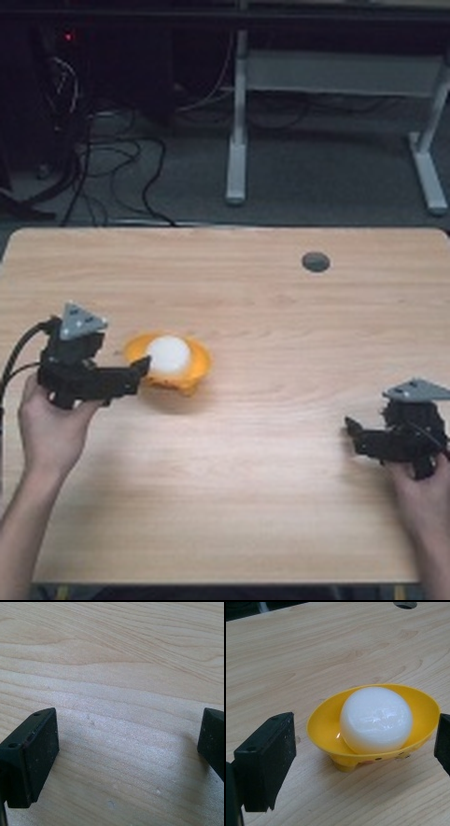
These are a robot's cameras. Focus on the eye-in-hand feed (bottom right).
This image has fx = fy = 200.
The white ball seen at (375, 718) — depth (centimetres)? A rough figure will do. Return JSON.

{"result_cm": 17}

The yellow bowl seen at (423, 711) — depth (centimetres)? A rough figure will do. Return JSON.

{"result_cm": 20}

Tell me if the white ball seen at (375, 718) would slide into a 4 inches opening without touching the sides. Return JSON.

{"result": true}

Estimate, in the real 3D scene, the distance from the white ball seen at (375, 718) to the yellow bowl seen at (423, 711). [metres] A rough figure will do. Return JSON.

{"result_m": 0.06}

